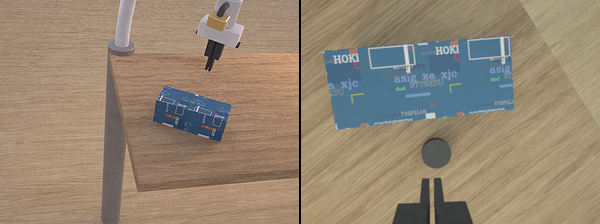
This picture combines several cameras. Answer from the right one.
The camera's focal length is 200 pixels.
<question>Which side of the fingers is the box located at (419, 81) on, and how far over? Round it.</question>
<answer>Maybe 1 cm to the left.</answer>
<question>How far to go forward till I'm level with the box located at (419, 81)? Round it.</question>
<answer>The box located at (419, 81) is 5 cm ahead.</answer>
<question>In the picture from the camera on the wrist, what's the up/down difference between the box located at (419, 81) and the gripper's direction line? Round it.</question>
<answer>That's 8 cm up, gripper frame.</answer>
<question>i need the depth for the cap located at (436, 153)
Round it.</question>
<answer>Roughly 25 cm.</answer>
